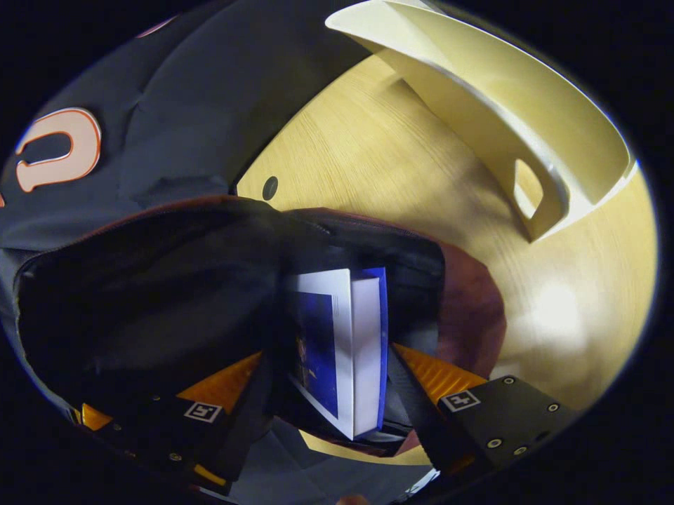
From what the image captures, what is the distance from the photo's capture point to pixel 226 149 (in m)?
0.421

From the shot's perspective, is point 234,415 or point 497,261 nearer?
point 234,415

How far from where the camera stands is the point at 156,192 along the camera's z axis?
1.408 ft

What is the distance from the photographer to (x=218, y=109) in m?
0.290

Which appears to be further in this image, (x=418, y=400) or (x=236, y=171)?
(x=236, y=171)

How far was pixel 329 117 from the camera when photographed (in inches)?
14.17

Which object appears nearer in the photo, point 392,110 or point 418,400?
point 418,400

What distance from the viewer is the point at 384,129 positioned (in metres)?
0.285

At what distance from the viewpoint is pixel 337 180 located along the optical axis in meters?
0.344

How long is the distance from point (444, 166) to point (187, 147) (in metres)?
0.476

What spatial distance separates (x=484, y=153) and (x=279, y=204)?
38.4cm

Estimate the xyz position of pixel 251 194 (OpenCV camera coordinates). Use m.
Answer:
(-0.217, -0.172, 0.529)

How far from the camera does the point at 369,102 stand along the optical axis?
0.300m

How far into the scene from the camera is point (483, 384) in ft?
0.236

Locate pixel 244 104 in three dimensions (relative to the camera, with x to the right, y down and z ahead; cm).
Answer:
(-17.1, -33.2, 31.7)

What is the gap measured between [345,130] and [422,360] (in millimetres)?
383

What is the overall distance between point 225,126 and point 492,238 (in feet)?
1.621

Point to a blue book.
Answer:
(317,351)
